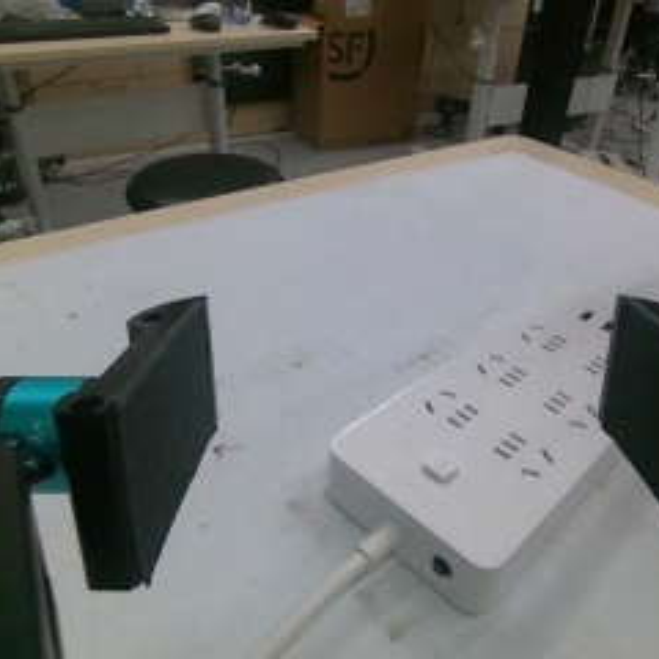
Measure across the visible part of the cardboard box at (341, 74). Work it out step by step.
Actual span ≈ 58.7 cm
Endpoints: (295, 74), (421, 74)
Apparent span = 421 − 295 = 126 px
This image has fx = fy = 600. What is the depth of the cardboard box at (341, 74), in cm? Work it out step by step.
Distance from the camera = focal length × actual span ÷ apparent span = 600 × 58.7 ÷ 126 = 279.5 cm
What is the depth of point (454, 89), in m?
2.992
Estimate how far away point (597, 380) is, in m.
0.300
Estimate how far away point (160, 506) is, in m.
0.082
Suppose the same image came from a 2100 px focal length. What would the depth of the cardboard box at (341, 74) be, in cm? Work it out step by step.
Distance from the camera = focal length × actual span ÷ apparent span = 2100 × 58.7 ÷ 126 = 978.3 cm
